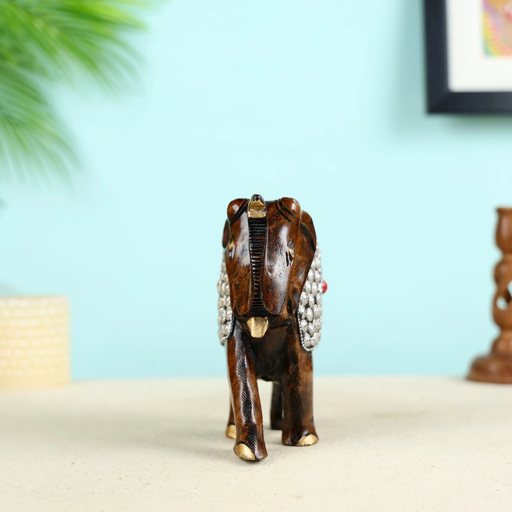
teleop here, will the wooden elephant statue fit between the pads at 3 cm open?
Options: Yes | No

No

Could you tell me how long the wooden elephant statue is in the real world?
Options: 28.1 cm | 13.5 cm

13.5 cm

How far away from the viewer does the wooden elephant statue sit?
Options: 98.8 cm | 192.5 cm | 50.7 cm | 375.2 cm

50.7 cm

